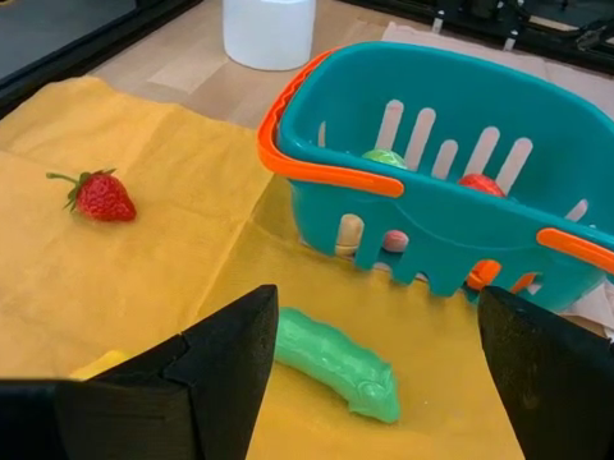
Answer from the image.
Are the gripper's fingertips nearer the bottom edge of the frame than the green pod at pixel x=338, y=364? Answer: No.
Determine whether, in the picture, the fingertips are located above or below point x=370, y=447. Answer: In the picture, the fingertips are above point x=370, y=447.
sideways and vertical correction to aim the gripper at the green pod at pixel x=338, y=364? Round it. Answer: Aiming the tool tip at the green pod at pixel x=338, y=364 without moving forward requires 0 inches to the left and 3 inches down.
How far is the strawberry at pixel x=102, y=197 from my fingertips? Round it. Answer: Measured from the fingertips, the strawberry at pixel x=102, y=197 is 9 inches away.
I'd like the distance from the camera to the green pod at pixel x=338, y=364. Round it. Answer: In camera coordinates, the green pod at pixel x=338, y=364 has a depth of 8 inches.
